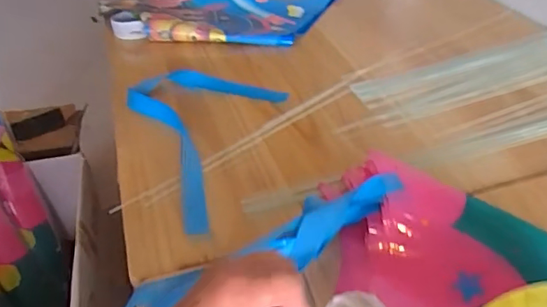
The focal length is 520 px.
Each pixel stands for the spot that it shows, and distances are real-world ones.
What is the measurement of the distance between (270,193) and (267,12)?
56.5 cm

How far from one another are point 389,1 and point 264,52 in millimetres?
459

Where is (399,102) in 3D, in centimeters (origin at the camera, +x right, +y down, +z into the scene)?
(18.3, -7.5, 74.5)

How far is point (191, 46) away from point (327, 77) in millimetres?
268

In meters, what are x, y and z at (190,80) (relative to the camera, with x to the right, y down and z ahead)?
(-0.131, -0.116, 0.812)

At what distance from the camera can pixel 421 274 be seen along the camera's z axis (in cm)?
48.4

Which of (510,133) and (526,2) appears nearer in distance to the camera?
(510,133)

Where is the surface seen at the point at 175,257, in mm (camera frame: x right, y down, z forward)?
(-98, 104, 528)

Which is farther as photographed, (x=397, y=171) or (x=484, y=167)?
(x=484, y=167)

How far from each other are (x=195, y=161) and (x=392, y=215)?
0.857 ft

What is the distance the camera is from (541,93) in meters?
0.751

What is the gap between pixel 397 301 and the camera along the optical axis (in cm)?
47.6

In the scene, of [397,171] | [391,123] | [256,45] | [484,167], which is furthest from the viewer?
[256,45]

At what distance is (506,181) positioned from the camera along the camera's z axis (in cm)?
60.0

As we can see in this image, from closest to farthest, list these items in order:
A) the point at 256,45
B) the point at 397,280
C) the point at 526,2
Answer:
the point at 397,280 → the point at 256,45 → the point at 526,2

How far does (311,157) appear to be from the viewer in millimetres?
659

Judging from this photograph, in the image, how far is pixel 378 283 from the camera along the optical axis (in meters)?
0.483

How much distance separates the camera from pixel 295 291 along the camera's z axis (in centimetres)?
33.7

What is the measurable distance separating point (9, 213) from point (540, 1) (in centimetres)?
168.6

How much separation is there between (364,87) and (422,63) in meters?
0.137

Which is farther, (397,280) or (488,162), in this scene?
(488,162)

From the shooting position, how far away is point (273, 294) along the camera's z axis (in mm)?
327

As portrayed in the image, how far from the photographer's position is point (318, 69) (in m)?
0.881
